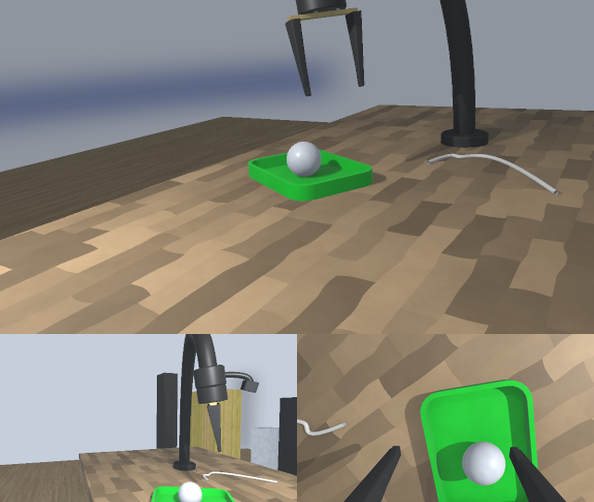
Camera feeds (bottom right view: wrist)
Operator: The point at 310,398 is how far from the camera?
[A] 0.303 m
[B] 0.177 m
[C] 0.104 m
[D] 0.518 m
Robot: [A] 0.303 m
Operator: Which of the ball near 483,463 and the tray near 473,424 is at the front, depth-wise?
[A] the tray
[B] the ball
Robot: [B] the ball
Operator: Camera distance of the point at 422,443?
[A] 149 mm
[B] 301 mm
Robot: [B] 301 mm
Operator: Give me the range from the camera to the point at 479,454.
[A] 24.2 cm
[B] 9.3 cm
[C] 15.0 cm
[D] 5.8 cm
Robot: [A] 24.2 cm
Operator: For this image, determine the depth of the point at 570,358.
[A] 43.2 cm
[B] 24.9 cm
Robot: [B] 24.9 cm
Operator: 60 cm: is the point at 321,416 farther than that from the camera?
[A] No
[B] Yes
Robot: [A] No
